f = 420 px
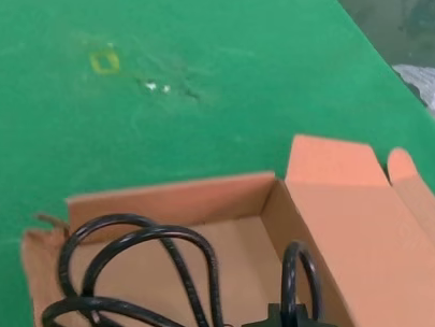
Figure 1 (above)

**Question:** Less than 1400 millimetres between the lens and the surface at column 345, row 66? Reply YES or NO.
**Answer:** YES.

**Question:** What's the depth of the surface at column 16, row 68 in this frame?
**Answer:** Approx. 459 millimetres.

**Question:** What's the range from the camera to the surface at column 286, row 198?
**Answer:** Approx. 368 millimetres.

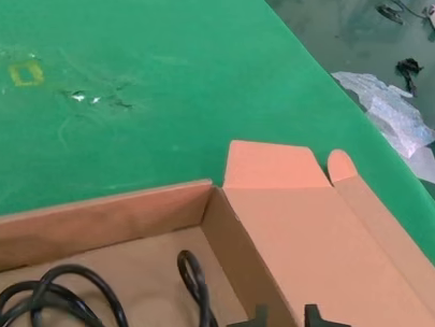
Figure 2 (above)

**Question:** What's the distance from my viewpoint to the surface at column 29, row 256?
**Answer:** Approx. 319 millimetres.

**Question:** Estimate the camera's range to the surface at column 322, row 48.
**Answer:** Approx. 2454 millimetres.

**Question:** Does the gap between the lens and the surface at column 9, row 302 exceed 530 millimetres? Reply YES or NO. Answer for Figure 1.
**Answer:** NO.

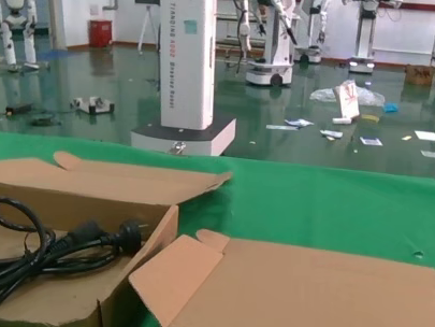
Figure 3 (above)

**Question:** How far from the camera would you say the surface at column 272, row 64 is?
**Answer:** Approx. 5470 millimetres.

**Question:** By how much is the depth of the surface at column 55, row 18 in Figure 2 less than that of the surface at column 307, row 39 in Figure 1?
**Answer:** 86 millimetres.

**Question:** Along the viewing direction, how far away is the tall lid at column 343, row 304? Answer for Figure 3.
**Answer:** Approx. 357 millimetres.

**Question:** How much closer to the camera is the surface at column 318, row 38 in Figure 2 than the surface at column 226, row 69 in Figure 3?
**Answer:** 3769 millimetres.

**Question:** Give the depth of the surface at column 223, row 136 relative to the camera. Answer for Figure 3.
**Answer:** Approx. 2732 millimetres.

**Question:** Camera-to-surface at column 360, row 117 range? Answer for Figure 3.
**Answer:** Approx. 4191 millimetres.

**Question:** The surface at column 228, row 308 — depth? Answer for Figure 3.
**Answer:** Approx. 340 millimetres.

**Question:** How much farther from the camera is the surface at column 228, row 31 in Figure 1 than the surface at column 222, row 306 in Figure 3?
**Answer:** 261 millimetres.

